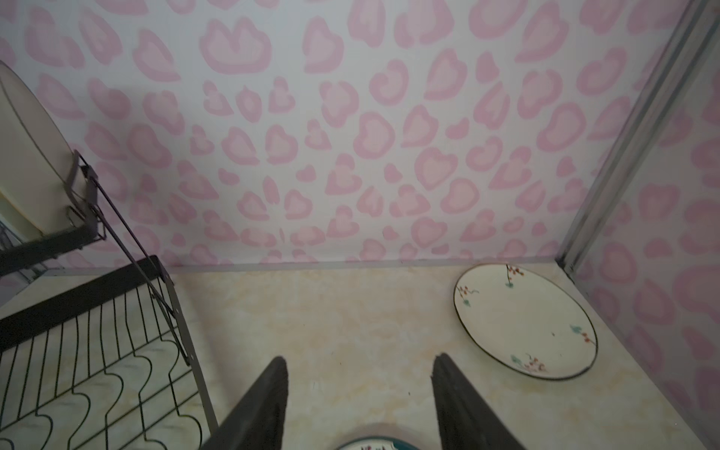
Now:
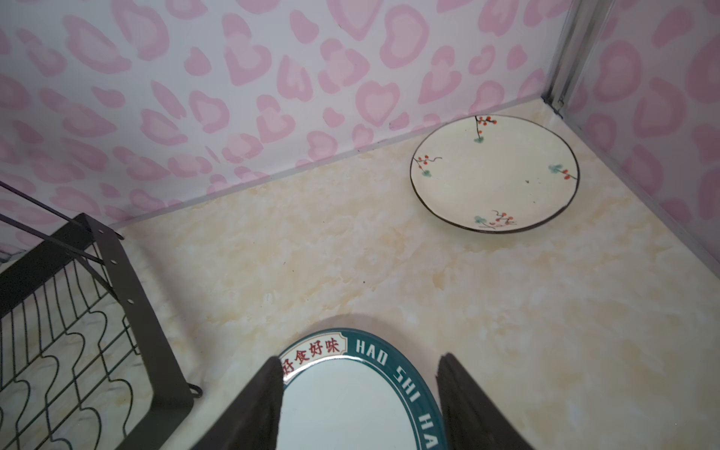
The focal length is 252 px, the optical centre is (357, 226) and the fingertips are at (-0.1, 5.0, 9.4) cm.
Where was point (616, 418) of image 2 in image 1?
out of view
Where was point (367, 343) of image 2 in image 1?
out of view
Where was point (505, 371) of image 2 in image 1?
out of view
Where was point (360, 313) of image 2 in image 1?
[406, 426]
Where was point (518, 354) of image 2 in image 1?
out of view
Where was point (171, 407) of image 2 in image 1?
out of view
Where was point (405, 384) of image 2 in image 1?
out of view
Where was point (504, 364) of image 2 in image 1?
out of view
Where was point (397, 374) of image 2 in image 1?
out of view
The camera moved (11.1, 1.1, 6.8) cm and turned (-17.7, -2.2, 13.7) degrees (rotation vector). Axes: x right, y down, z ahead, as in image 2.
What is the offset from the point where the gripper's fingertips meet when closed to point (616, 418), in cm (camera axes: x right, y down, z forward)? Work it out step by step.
Match in image 1: out of view, so can't triangulate
Depth ≈ 20.1 cm
Right of the camera ≈ 20.8 cm
Down from the camera ≈ 14.4 cm
Offset = (right, down, depth) - fingertips = (20.8, 14.4, 20.1) - (-0.1, 5.0, 9.4) = (20.9, 9.4, 10.7) cm
Would closing now pinch that exact spot? no
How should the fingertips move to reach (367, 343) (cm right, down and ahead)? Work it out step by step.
Match in image 1: out of view, so can't triangulate
Depth ≈ 25.8 cm
Right of the camera ≈ 1.0 cm
Down from the camera ≈ 11.2 cm
Offset = (right, down, depth) - fingertips = (1.0, 11.2, 25.8) - (-0.1, 5.0, 9.4) = (1.1, 6.2, 16.4) cm
Would closing now pinch that exact spot? no
